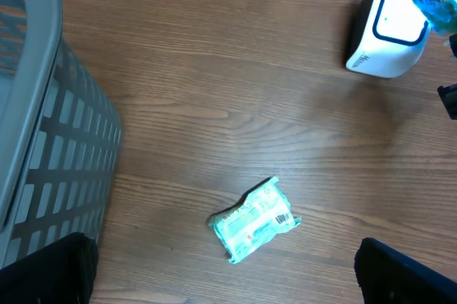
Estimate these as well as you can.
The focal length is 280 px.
Which do the jaws come closer to, the teal packet at (245,226) or the grey basket at (37,122)?
the grey basket
